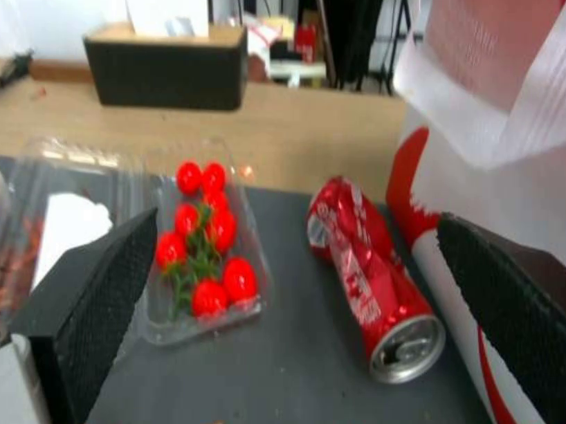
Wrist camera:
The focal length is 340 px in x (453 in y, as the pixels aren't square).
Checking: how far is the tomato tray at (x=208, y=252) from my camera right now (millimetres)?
Around 296 millimetres.

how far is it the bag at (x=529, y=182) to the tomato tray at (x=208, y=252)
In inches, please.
Approximately 9.0 inches.

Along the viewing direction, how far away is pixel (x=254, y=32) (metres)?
Maybe 1.031 metres.

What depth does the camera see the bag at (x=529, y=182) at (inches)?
It's 6.8 inches away.

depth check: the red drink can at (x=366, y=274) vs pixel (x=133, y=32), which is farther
I think pixel (x=133, y=32).

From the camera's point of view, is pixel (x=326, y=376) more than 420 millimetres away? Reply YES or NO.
NO

